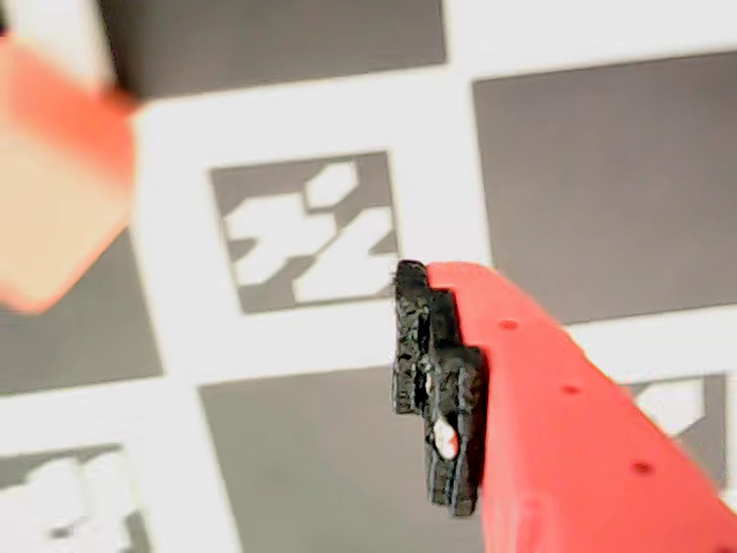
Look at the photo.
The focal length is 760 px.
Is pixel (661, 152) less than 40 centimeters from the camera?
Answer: yep
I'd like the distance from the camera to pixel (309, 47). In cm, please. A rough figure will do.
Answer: 22 centimeters
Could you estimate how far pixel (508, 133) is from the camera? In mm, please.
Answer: 231 millimeters
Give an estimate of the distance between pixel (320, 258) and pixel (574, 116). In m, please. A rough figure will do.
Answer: 0.09 meters
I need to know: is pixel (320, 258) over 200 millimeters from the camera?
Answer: yep
